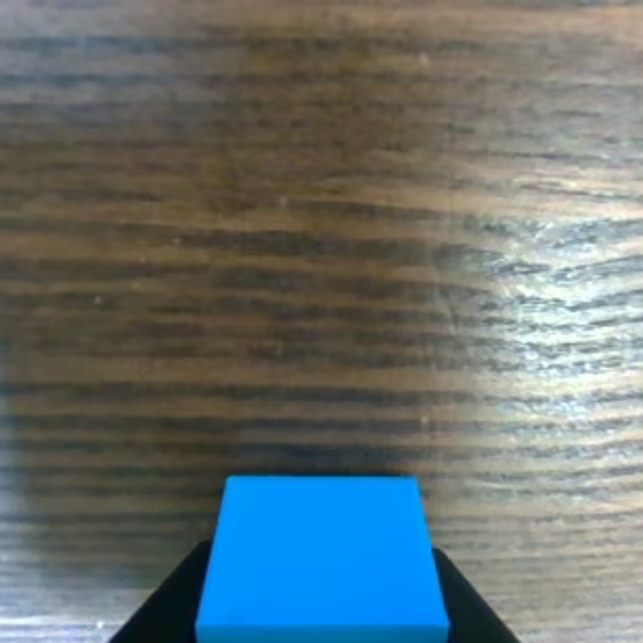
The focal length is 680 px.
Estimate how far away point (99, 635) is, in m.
0.106
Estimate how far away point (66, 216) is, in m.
0.076
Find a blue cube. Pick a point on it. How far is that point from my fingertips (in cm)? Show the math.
Where the fingertips would meet: at (315, 583), depth: about 9.9 cm
Blue cube: at (323, 619), depth: about 6.9 cm
Forward = object depth - fingertip depth = 6.9 - 9.9 = -3.0 cm
Right of the fingertips: about 0.1 cm
Down from the fingertips: about -0.6 cm
Distance = sqrt(forward^2 + right^2 + down^2) = sqrt((-3.0)^2 + 0.1^2 + (-0.6)^2) = 3.1 cm
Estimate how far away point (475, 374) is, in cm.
8.6
